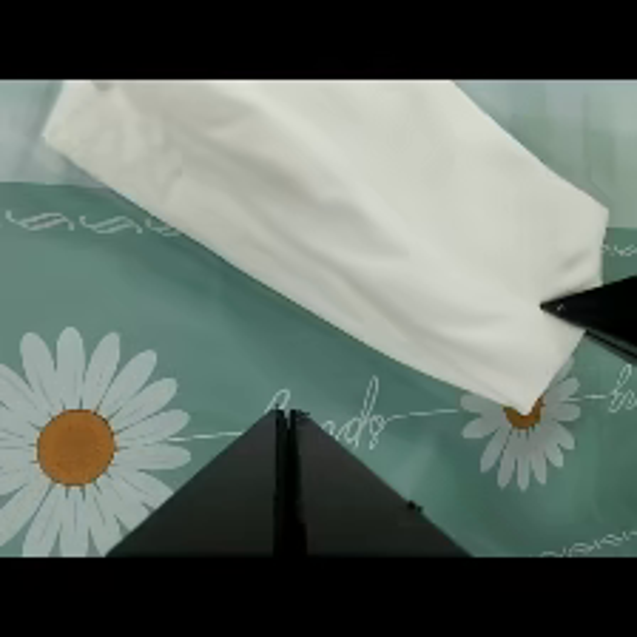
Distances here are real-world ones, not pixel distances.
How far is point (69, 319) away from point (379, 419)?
0.196m

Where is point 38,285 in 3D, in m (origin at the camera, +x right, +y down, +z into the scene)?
(-0.126, -0.021, 0.333)

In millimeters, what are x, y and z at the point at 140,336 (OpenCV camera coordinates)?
(-81, 4, 356)

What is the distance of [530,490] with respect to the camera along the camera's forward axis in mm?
488

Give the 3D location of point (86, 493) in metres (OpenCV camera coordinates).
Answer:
(-0.104, 0.081, 0.339)

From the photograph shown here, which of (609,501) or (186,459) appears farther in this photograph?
(609,501)

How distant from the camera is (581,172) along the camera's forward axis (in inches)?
20.61

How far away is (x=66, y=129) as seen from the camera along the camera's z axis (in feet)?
1.115

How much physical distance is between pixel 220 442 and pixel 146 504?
0.051m

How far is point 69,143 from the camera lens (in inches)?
13.42

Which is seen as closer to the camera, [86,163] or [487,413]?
[86,163]

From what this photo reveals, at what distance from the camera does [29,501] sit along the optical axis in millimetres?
327

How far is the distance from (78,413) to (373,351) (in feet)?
0.596

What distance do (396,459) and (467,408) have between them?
2.66 inches

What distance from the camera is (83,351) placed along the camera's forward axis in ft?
1.122

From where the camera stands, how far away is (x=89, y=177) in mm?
347

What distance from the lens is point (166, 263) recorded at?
36.5 centimetres

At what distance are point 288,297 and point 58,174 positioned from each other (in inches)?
5.39

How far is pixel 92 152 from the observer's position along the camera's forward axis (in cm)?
34.5

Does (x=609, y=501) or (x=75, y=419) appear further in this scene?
(x=609, y=501)

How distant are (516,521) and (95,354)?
31.3cm
